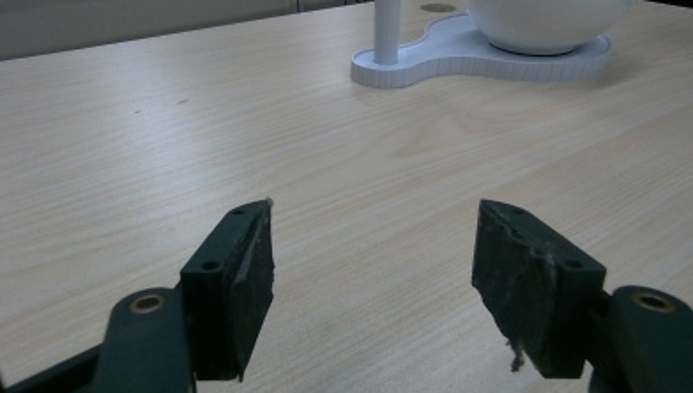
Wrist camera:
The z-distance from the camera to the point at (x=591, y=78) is 32.3 cm.
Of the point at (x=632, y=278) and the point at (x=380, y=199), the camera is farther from the point at (x=380, y=199).
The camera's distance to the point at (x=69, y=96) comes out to 31.1 cm.
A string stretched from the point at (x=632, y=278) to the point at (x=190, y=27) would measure 164.5 cm.
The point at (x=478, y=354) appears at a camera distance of 13.3 cm.
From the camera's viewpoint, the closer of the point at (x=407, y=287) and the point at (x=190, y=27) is the point at (x=407, y=287).
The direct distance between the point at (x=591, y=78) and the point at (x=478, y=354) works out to 29.3 cm.
